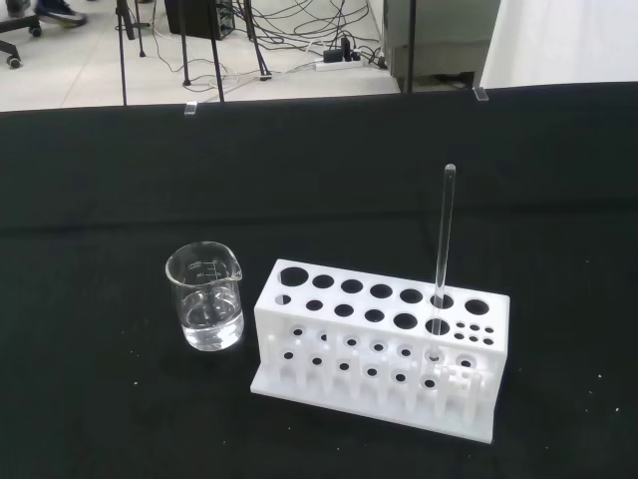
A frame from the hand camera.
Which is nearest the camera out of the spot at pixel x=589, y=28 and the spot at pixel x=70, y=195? The spot at pixel x=70, y=195.
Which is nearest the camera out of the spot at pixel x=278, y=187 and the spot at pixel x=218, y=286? The spot at pixel x=218, y=286.
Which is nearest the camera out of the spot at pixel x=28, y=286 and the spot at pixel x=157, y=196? The spot at pixel x=28, y=286.
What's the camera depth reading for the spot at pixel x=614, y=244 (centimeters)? Roughly 74.8 centimeters.
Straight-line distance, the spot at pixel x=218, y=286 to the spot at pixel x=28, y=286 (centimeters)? Roughly 27.5 centimeters.
